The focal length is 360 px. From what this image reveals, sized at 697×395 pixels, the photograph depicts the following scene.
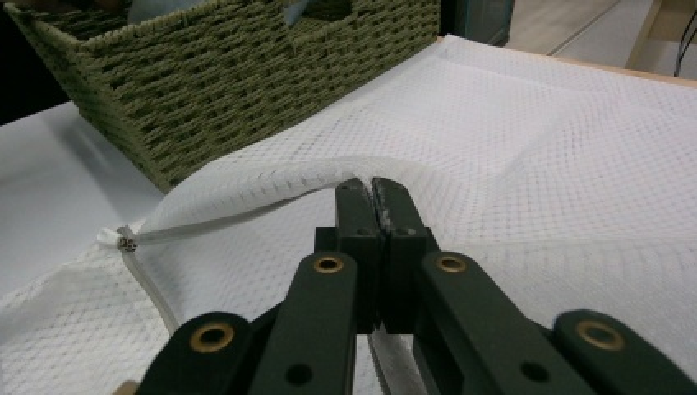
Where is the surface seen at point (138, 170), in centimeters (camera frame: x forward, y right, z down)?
(32.6, -19.1, -2.6)

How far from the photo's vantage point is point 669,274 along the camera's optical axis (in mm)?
182

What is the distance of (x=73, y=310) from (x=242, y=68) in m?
0.198

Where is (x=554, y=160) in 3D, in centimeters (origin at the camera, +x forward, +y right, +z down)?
(25.8, 15.1, -2.8)

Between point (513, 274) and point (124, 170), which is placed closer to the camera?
point (513, 274)

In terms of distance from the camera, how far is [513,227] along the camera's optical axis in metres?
0.218

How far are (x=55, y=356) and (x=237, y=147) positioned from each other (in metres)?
0.180

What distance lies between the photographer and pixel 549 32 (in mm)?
1893

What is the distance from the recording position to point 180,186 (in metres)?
0.246

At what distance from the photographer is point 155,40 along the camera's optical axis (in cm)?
23.1

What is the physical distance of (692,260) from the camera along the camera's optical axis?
0.185 meters

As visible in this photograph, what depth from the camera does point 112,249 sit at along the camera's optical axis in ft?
0.771

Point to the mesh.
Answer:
[533,165]

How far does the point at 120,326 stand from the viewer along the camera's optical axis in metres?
0.201

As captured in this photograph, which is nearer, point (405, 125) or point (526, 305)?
point (526, 305)

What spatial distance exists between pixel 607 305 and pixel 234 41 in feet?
0.941

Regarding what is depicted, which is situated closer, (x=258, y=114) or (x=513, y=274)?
(x=513, y=274)

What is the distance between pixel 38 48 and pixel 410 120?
1.241 feet

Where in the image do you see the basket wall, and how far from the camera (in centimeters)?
(247, 74), 28.3 centimeters
